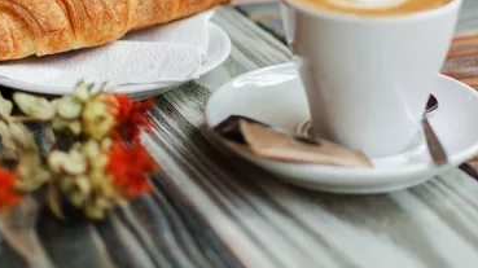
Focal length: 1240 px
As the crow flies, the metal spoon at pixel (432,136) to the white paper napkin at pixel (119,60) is 19.7 cm.
